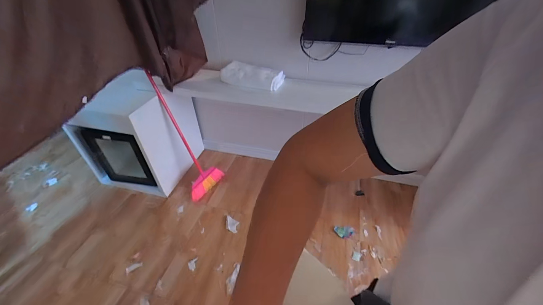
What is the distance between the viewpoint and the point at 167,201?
174.2cm

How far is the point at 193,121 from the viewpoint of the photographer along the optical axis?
1.892m

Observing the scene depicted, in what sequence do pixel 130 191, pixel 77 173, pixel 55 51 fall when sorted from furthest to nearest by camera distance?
1. pixel 77 173
2. pixel 130 191
3. pixel 55 51

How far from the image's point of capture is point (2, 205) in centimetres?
163.3

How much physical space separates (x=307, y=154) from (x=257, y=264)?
147mm

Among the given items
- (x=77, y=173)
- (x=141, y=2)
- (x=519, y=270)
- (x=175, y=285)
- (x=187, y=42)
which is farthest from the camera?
(x=77, y=173)

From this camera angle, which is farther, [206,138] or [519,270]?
[206,138]

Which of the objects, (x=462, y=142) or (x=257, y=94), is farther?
(x=257, y=94)

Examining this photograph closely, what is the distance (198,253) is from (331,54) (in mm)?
1410

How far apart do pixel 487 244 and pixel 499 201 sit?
3.1 centimetres

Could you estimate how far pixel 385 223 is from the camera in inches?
59.88

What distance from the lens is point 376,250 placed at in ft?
4.616

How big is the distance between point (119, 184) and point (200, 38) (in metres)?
1.212

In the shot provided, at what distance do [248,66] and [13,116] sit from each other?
3.700ft

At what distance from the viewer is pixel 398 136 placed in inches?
8.28

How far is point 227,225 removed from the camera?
5.064ft

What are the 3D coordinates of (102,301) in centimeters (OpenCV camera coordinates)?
(-85.3, 75.3, 119.4)

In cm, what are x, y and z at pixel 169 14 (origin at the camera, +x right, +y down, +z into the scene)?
(-56.7, -76.8, 131.2)

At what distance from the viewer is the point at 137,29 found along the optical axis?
46.56 inches

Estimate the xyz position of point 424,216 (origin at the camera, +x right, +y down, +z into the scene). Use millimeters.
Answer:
(135, 57, 208)

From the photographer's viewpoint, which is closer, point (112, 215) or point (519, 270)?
point (519, 270)

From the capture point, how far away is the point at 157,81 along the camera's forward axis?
4.652ft

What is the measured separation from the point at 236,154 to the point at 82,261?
4.021 ft
